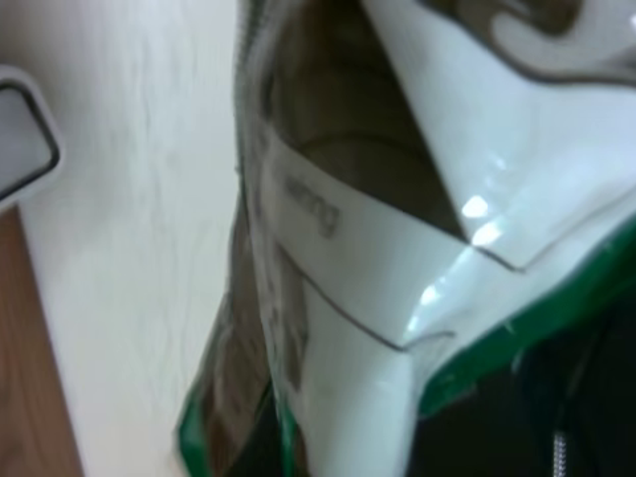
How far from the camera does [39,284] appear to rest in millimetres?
439

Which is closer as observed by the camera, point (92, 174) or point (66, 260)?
point (92, 174)

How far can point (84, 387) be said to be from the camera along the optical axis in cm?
50.1

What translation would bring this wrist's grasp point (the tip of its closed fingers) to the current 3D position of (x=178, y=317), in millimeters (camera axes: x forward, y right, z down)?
(328, -137, 43)

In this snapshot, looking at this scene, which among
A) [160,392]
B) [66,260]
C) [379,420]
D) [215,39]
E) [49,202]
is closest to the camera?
[379,420]

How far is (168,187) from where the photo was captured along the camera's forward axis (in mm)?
361

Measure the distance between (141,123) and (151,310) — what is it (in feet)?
0.611

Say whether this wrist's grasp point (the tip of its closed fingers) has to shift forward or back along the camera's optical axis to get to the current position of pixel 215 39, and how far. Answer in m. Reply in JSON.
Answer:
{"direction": "forward", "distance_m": 0.206}

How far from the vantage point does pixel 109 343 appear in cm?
46.0

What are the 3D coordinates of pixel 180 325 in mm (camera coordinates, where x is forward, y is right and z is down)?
(427, -137, 86)

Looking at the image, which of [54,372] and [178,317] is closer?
[178,317]

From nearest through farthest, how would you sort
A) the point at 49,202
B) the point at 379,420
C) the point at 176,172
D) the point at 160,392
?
the point at 379,420, the point at 176,172, the point at 49,202, the point at 160,392

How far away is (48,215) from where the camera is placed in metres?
0.401

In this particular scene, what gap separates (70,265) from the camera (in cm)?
42.2

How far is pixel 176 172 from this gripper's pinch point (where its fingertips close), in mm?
297

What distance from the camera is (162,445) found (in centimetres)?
51.9

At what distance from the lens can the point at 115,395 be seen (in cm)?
49.5

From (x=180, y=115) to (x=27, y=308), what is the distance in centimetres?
27.0

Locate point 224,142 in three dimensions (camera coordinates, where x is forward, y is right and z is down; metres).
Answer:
(0.334, -0.073, -0.075)

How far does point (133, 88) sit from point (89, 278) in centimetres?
20.2

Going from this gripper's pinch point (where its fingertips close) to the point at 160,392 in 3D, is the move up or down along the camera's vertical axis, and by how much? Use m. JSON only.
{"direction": "down", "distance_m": 0.138}

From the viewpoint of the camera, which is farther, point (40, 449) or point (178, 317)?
point (40, 449)

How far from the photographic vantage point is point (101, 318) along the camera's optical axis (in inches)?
17.54

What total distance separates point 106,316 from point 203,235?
160mm

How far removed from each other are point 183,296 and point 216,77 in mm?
205

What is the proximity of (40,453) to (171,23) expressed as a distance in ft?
1.595

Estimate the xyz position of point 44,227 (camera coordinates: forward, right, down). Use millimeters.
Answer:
(408, -263, -11)
